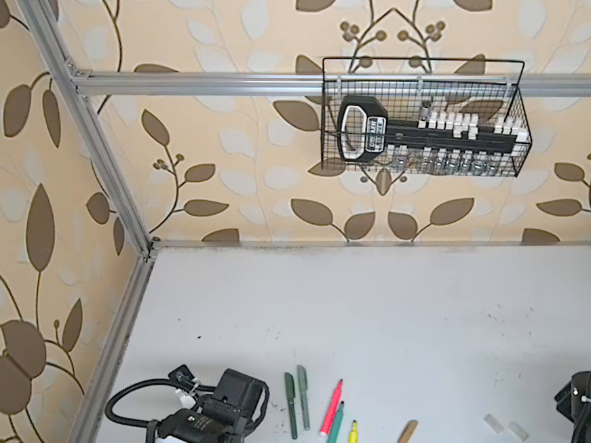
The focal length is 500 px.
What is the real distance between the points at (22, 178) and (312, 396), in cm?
62.8
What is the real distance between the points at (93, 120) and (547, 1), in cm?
87.2
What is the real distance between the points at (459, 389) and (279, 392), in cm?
35.0
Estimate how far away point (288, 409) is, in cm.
95.0
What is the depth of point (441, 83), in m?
0.909
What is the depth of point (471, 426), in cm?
92.4
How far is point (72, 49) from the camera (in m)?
0.910
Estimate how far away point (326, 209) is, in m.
1.185
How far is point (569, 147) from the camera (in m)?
1.050
